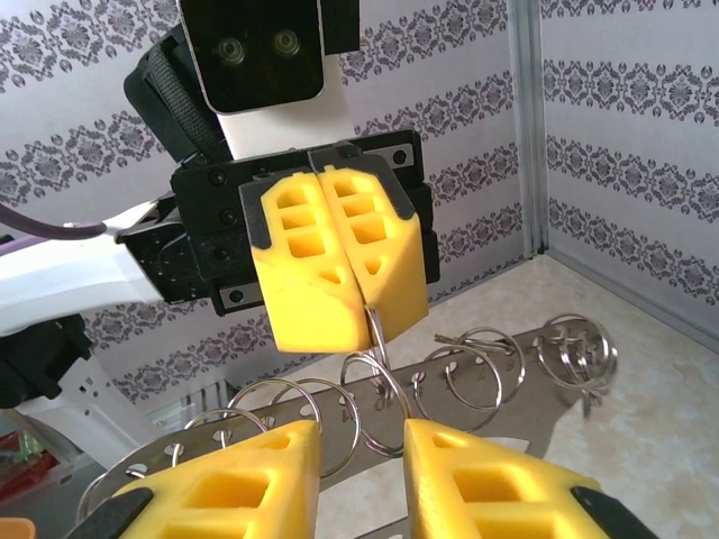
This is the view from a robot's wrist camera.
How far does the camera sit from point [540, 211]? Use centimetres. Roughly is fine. 94 cm
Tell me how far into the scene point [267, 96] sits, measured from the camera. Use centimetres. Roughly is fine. 15 cm
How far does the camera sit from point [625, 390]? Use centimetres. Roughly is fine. 62 cm
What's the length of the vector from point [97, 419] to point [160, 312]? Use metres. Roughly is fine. 0.35 m
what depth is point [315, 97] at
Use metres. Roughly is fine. 0.16 m
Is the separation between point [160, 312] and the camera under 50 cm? no
